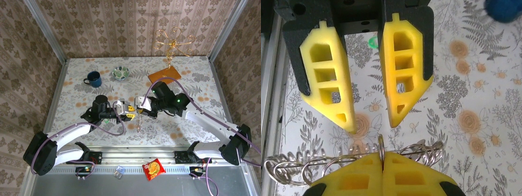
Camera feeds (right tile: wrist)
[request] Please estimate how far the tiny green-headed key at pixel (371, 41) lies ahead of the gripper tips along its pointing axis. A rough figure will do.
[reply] approximately 285 mm
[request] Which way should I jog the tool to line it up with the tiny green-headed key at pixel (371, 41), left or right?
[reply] left
